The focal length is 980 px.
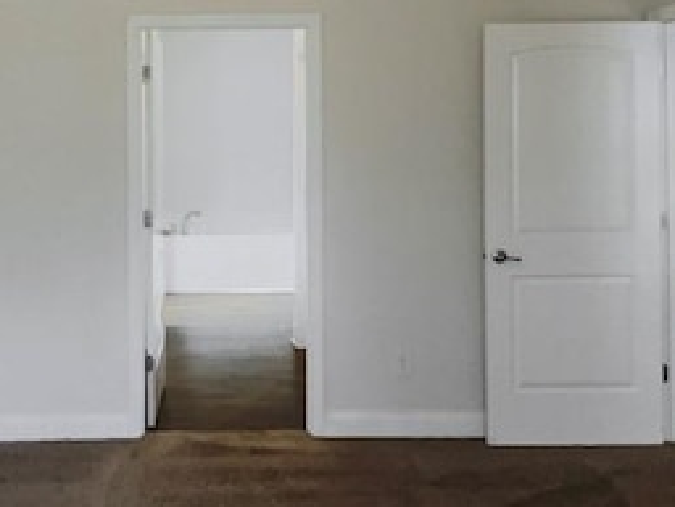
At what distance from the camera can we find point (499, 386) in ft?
15.6

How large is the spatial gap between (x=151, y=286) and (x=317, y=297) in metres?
0.92

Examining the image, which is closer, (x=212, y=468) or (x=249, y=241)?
(x=212, y=468)

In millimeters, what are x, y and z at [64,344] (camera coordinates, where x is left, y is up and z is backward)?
(1326, -441, -4630)

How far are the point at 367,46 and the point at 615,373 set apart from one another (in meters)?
1.94

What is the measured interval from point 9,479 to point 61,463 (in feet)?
0.91

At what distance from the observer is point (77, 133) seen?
4574mm

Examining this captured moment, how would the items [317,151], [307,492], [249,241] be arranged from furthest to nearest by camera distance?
[249,241] > [317,151] > [307,492]

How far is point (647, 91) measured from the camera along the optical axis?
188 inches

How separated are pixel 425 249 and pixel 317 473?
1236mm

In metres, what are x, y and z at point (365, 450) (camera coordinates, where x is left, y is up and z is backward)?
(-0.12, -0.91, -4.63)

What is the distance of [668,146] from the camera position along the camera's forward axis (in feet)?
15.9

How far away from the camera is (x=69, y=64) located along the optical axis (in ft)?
14.9

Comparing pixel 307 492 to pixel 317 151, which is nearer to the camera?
pixel 307 492

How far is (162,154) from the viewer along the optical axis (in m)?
9.59

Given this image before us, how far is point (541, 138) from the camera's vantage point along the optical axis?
15.5ft

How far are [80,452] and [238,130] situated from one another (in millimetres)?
5798

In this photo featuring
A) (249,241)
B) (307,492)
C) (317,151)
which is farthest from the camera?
(249,241)

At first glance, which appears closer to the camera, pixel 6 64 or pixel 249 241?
pixel 6 64

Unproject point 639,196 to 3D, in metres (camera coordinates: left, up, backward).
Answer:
(-1.39, 0.27, -4.82)

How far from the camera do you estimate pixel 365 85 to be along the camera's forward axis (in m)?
4.76

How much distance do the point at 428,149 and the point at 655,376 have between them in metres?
1.51

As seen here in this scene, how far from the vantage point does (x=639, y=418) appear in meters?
4.85
